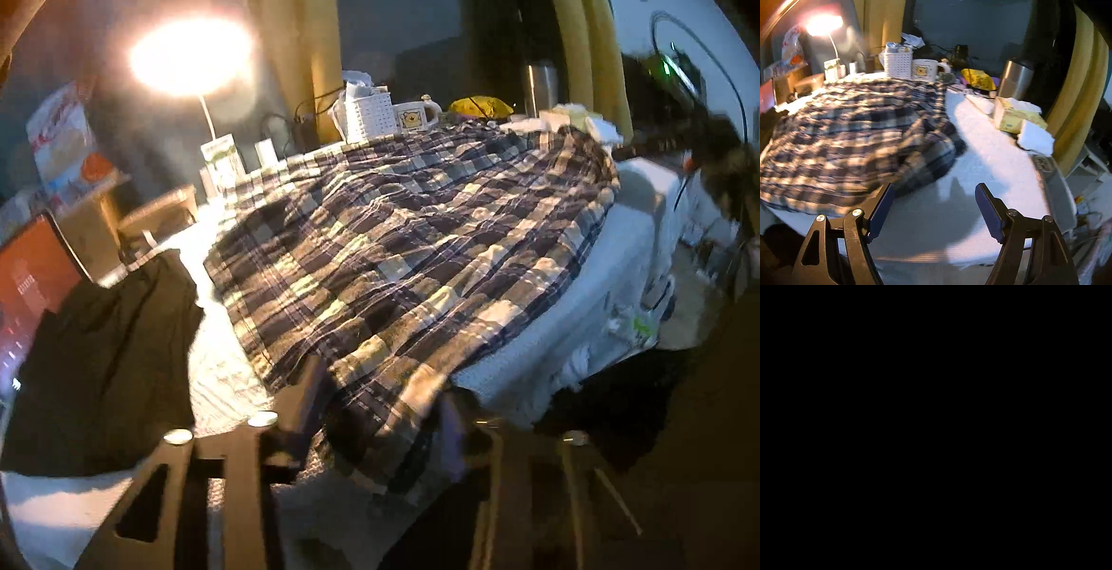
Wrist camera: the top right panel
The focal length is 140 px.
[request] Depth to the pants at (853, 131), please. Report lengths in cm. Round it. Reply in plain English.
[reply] The distance from the camera to the pants at (853, 131) is 20 cm.
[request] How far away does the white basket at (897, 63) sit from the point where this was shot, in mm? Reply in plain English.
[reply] The white basket at (897, 63) appears at a camera distance of 379 mm.
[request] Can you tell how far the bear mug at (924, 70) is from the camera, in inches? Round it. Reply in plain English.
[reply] The distance between the lens and the bear mug at (924, 70) is 16 in.
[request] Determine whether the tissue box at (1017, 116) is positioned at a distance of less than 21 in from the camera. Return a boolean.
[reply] True
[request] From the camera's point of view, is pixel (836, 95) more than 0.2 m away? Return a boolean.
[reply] True
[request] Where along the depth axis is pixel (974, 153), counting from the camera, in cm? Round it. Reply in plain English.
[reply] In camera coordinates, pixel (974, 153) has a depth of 21 cm.
